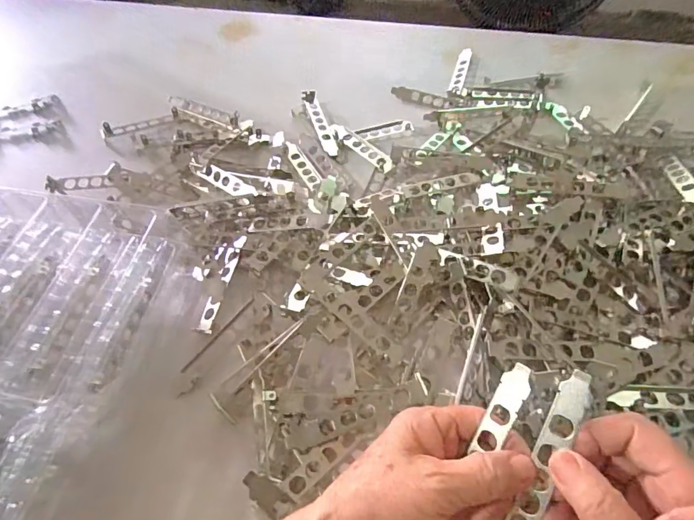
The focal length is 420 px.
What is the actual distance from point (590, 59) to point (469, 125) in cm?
26.7

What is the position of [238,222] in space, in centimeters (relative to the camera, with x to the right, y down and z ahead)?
(-12.1, -4.2, 47.2)

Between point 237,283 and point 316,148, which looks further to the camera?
point 316,148

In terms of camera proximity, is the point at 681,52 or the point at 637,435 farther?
the point at 681,52

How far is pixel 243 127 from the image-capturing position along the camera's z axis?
568 millimetres

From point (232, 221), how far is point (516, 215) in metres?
0.309

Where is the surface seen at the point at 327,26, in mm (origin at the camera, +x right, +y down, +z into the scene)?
(-35, -424, 769)

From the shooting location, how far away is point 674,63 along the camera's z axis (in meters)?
0.643

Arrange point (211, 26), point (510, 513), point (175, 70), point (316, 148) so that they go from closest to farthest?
point (510, 513) < point (316, 148) < point (175, 70) < point (211, 26)

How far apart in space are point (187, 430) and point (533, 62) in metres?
0.682

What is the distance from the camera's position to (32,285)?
0.379 meters

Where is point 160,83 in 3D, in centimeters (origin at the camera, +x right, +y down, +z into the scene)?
(-29.1, -27.6, 66.3)

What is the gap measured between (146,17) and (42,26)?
219mm

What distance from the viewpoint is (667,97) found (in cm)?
60.5

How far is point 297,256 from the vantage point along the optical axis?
43.7 cm

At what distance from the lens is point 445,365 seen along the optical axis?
1.273 feet

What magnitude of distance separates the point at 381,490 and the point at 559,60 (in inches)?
26.61

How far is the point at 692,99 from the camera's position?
23.53 inches

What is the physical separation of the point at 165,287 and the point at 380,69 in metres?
0.482

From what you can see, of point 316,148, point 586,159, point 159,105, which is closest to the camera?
point 586,159

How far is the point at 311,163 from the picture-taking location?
1.773 feet

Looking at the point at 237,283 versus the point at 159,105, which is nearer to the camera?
the point at 237,283

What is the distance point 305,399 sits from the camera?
35.6cm
